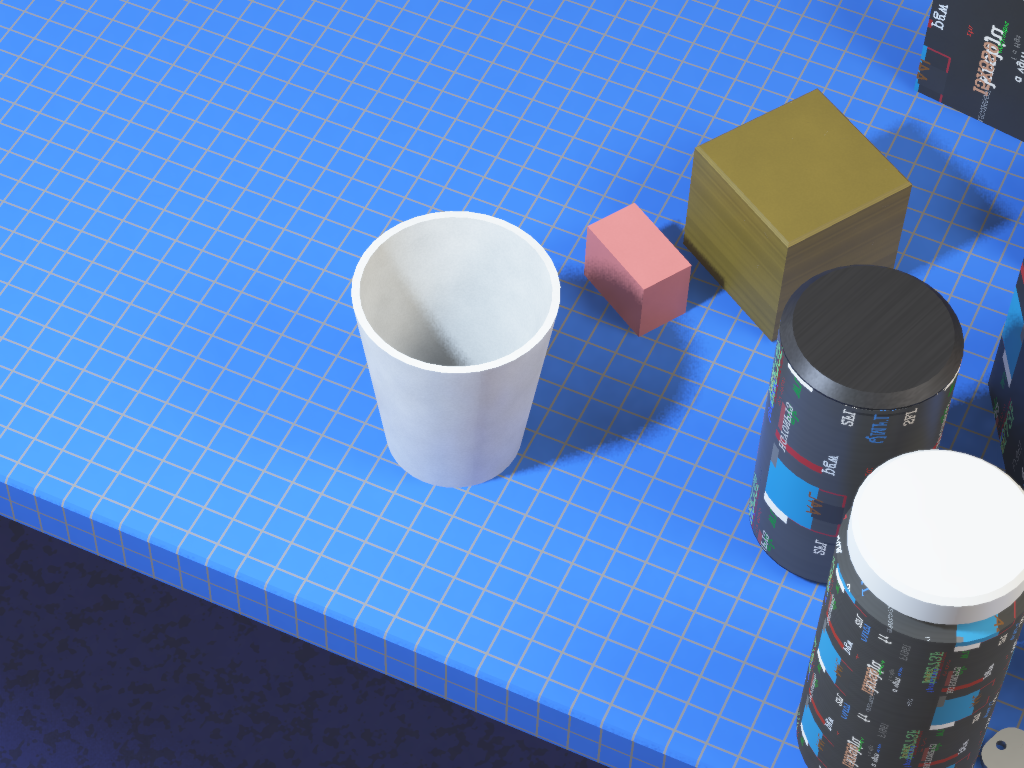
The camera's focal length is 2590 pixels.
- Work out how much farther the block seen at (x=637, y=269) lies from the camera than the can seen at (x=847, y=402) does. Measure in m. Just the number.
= 0.148
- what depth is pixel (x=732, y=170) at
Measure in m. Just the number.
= 1.047
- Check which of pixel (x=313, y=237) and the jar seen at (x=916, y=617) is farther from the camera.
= pixel (x=313, y=237)
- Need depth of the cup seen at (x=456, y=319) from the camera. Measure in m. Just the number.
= 1.031
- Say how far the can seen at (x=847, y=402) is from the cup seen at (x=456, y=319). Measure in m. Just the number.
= 0.189
